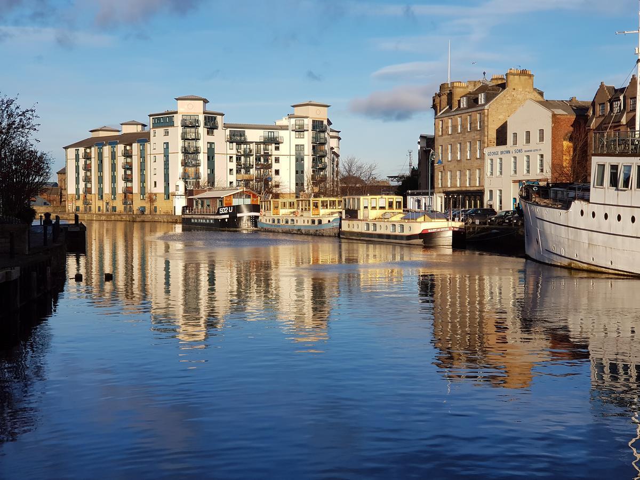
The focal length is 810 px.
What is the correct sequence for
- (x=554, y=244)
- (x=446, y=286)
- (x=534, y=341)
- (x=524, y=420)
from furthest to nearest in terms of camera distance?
(x=554, y=244) > (x=446, y=286) > (x=534, y=341) > (x=524, y=420)

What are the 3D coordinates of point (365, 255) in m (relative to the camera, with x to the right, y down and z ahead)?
(3.40, 1.17, 60.28)

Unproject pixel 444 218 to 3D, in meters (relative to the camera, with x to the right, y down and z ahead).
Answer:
(11.05, -1.88, 72.00)

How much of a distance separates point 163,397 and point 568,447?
815 centimetres

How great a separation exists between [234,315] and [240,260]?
88.7 ft

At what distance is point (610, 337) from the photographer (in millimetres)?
23938

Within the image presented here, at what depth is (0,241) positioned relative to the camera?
36.3 meters

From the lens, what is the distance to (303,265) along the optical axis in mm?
50844

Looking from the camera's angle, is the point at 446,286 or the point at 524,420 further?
the point at 446,286

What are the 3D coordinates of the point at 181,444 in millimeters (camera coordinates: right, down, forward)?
(-2375, 3487, 13812)

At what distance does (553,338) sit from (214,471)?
1420 cm

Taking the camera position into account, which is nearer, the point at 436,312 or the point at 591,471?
the point at 591,471

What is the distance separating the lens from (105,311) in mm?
30266

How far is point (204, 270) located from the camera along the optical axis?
47.2 m

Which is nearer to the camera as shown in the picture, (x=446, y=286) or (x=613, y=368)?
(x=613, y=368)

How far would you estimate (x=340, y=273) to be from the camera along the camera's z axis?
45562 mm

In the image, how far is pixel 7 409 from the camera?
16.1m

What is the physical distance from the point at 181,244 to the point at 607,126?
41.5m

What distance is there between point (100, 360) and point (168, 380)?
10.9ft

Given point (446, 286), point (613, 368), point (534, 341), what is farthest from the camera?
point (446, 286)

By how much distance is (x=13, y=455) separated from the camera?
43.8 feet

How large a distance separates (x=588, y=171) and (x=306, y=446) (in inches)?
2698

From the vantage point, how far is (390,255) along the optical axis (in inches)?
2345
